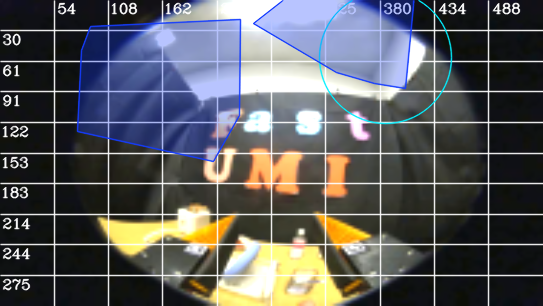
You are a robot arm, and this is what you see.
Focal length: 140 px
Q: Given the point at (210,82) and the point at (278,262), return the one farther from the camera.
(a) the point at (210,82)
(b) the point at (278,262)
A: a
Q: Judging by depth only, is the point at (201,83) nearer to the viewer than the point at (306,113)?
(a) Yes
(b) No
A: b
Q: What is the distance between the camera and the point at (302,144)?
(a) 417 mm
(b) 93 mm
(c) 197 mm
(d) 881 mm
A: d
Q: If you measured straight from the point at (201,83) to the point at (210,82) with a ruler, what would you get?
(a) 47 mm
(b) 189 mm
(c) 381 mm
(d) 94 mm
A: b
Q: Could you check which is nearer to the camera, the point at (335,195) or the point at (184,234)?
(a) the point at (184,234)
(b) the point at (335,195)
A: a
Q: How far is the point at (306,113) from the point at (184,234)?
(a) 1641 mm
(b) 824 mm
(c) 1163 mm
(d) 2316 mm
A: c
